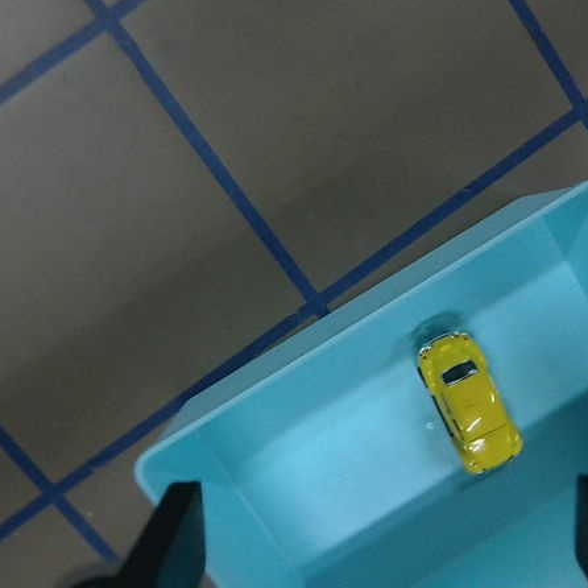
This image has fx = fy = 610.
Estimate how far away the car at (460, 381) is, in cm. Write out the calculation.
Real size ≈ 10.3 cm
Opposite edges: (438, 336), (500, 464)
Apparent size = √((500 − 438)² + (464 − 336)²) = 142 px
Depth = focal length × real size ÷ apparent size = 610 × 10.3 ÷ 142 = 44.2 cm
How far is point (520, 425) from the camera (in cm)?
46.9
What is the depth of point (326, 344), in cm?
34.6
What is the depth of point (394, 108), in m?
0.43
